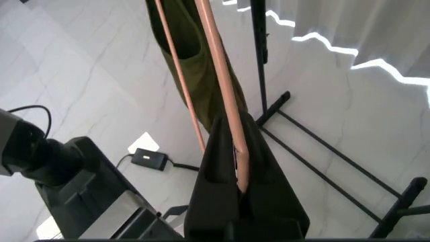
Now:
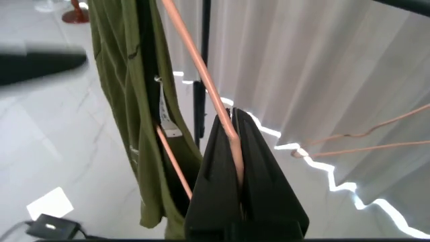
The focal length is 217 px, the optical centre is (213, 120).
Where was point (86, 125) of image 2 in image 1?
[153, 72]
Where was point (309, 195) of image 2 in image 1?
[396, 116]
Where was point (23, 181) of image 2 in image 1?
[118, 125]
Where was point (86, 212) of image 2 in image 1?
[169, 146]
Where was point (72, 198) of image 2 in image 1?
[156, 137]
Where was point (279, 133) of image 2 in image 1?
[356, 51]
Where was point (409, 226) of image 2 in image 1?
out of view
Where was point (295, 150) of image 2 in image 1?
[378, 67]
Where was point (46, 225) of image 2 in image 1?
[143, 156]
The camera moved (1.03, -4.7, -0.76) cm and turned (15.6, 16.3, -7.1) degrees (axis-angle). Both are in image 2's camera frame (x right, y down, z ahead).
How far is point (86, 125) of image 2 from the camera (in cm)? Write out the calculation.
Same point in image 1: (153, 72)
Lens distortion: small
Corrected for the turn = (153, 72) rotated by (-15.6, -16.3, 7.1) degrees = (85, 118)
Disparity in y = 118 − 125 = -7 px, too small to triangulate
Depth by eye ≈ 155.6 cm
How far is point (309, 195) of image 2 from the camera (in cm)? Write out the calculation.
Same point in image 1: (396, 116)
Lens distortion: too large to triangulate
Depth by eye ≈ 124.7 cm
